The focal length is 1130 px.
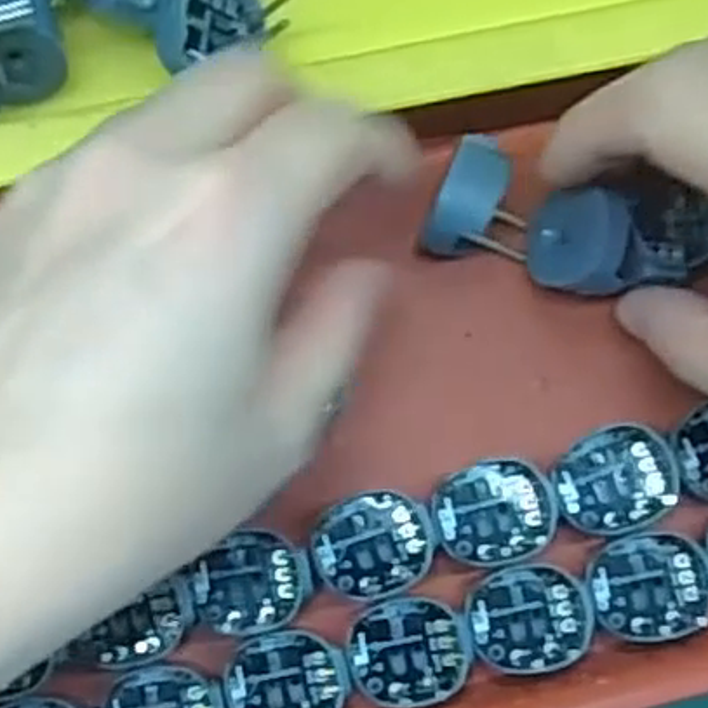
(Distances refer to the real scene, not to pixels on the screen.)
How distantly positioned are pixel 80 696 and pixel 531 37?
0.192 meters

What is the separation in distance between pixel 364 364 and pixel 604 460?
63mm

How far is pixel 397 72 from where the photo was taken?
10.67 inches

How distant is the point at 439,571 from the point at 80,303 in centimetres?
12.8

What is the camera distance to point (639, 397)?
0.936ft

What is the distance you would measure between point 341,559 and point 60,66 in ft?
0.471

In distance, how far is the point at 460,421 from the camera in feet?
0.947

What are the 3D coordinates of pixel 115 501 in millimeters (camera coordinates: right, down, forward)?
(-40, 25, 186)

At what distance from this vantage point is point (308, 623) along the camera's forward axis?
266mm

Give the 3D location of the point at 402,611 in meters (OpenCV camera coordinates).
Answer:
(0.011, 0.061, 0.268)

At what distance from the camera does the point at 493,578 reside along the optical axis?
272mm

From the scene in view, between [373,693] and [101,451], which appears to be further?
[373,693]

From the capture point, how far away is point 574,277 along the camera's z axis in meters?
0.278

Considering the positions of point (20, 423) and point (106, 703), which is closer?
point (20, 423)

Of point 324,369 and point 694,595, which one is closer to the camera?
point 324,369

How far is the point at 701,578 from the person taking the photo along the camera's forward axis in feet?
0.896

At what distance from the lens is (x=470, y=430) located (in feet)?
0.944

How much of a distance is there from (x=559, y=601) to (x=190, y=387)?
125 millimetres

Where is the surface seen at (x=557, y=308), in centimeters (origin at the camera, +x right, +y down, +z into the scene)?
(5.1, -1.1, 29.4)

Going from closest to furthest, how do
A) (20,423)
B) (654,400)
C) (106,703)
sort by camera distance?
1. (20,423)
2. (106,703)
3. (654,400)

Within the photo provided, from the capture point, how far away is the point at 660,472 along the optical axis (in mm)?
278

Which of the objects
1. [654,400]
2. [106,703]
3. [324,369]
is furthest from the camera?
[654,400]
